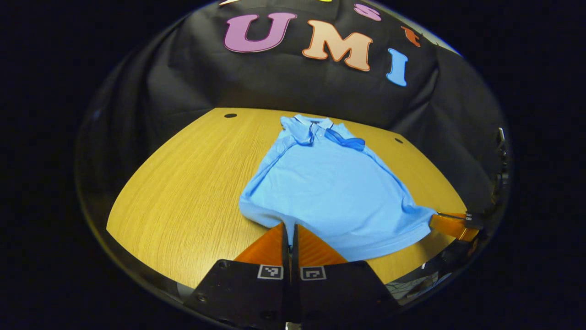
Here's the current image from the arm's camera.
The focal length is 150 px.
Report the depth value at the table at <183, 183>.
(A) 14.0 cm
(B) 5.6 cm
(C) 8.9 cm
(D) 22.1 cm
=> D
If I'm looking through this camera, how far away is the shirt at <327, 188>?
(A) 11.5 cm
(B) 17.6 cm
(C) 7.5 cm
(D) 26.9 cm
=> D
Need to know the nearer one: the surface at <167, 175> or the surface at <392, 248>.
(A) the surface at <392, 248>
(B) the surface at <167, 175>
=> A
